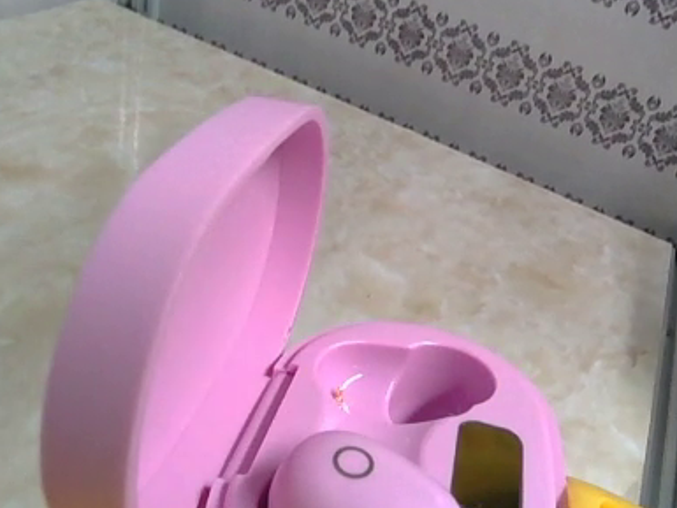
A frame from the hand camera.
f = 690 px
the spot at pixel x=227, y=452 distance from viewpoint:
3.2 in
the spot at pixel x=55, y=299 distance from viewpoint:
16.8 in
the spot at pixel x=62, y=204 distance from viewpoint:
19.9 in
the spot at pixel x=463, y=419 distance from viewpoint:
3.5 in
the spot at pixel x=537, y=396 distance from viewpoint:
3.7 in
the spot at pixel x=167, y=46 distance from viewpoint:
30.4 in
